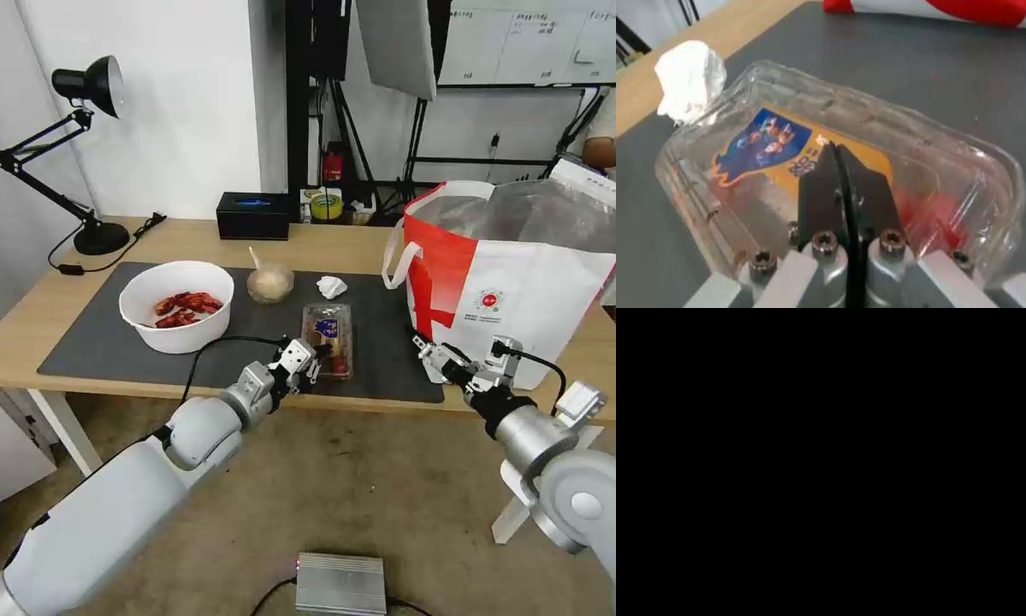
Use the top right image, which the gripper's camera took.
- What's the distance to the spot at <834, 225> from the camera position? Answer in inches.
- About 4.1 in.
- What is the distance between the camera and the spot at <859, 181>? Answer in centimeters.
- About 12.8 cm.
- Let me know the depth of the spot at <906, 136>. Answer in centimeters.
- About 21.3 cm.
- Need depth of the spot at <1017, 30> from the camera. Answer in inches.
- About 9.7 in.
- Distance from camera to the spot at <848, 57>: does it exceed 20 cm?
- Yes.
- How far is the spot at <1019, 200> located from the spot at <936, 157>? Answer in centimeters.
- About 4.9 cm.
